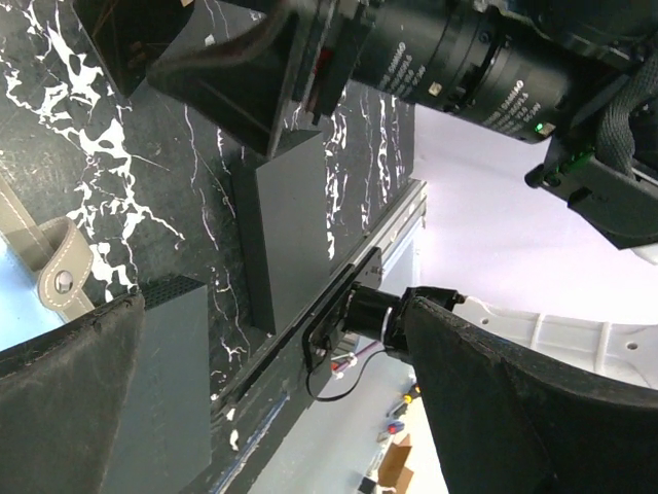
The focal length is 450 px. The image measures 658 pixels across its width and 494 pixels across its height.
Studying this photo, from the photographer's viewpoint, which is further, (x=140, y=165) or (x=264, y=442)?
(x=264, y=442)

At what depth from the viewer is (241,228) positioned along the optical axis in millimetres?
354

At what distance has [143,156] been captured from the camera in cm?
25.8

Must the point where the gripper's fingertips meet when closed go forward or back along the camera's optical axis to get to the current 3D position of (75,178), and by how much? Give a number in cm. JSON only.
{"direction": "forward", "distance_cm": 7.4}

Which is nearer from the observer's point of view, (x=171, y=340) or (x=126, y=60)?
(x=126, y=60)

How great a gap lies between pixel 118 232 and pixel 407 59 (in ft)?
0.60

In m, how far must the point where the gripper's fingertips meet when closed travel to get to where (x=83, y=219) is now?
0.15

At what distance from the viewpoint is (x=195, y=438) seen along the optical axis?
322 millimetres

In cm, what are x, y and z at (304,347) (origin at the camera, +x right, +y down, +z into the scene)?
(-2.9, 11.6, 51.2)

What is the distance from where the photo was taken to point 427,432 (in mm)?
1017

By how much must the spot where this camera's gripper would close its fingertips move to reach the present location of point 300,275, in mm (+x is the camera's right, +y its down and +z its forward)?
(-8, 7, 265)

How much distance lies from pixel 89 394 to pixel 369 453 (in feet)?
2.85

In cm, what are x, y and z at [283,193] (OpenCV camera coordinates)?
(-3.8, -4.3, 35.9)

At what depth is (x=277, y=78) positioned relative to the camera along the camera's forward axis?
188 mm

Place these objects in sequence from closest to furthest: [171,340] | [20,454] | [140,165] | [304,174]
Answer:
[20,454] → [140,165] → [171,340] → [304,174]

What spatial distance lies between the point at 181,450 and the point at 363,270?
1.157ft

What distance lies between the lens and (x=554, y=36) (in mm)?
183

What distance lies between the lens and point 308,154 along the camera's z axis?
382 mm

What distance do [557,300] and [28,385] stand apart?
2.723 feet

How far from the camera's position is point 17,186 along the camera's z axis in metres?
0.20

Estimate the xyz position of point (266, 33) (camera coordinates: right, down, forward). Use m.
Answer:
(-0.025, -0.084, 0.173)

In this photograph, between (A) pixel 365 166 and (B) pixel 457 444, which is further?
(A) pixel 365 166

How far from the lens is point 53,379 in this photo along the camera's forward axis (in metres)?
0.09

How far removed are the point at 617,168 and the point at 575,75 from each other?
4.3 cm

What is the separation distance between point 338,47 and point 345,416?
2.024ft

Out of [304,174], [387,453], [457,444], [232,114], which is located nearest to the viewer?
[457,444]

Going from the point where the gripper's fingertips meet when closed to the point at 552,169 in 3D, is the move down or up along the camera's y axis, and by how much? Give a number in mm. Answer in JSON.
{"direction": "up", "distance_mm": 55}
